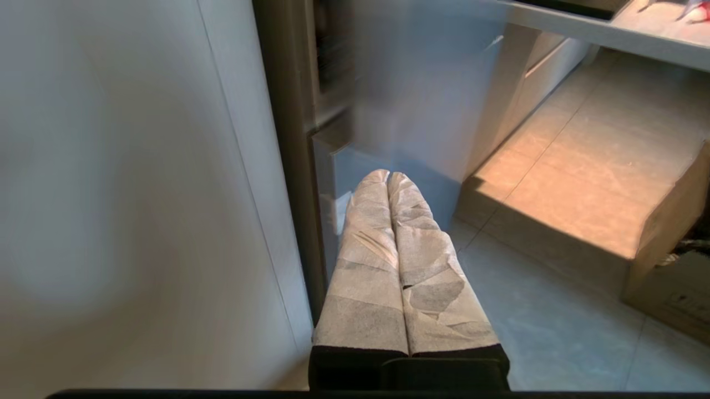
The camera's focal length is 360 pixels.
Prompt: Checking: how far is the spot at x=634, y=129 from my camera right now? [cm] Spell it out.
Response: one hundred ninety-eight centimetres

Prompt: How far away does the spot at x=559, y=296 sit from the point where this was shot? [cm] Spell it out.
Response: one hundred twenty-seven centimetres

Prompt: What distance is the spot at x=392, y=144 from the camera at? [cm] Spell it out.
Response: sixty-nine centimetres

